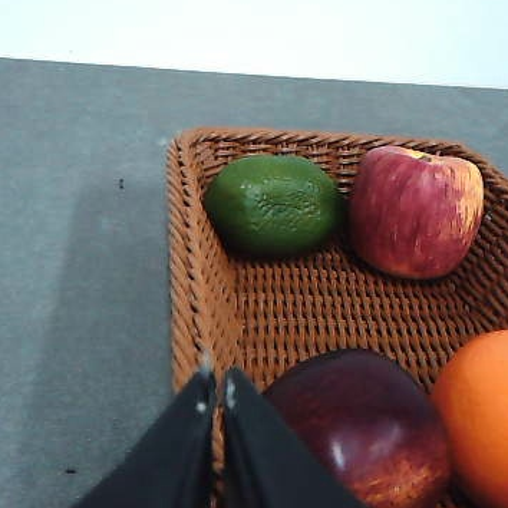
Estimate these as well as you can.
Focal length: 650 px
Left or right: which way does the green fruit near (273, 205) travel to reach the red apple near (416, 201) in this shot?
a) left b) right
b)
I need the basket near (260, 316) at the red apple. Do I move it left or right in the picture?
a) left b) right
b)
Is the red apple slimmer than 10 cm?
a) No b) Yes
b)
